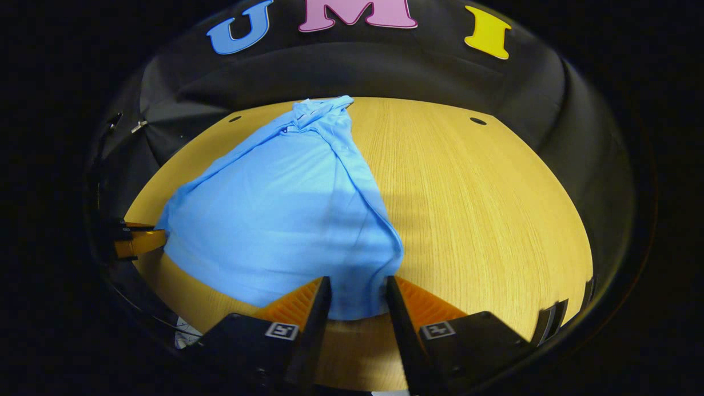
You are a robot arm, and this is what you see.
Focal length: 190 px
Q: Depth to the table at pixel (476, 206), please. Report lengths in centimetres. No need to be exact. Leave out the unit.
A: 19
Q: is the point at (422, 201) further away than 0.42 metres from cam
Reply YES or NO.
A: NO.
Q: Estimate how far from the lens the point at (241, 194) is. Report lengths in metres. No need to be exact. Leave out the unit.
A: 0.23
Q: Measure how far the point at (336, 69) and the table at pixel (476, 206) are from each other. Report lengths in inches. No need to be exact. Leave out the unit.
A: 24
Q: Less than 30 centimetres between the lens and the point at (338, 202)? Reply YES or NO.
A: YES.
